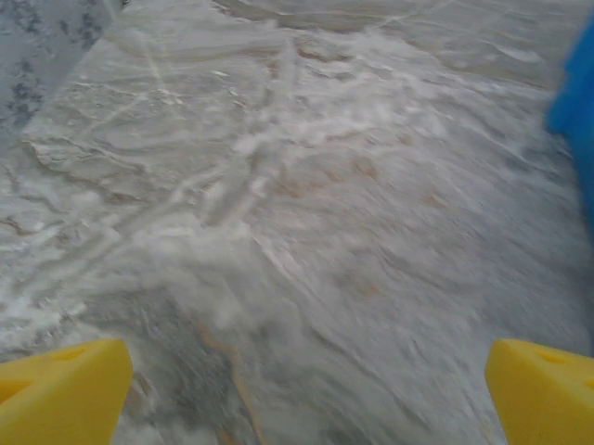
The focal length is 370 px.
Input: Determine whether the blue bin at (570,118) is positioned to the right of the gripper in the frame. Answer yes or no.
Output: yes
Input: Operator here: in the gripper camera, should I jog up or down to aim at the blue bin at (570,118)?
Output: up
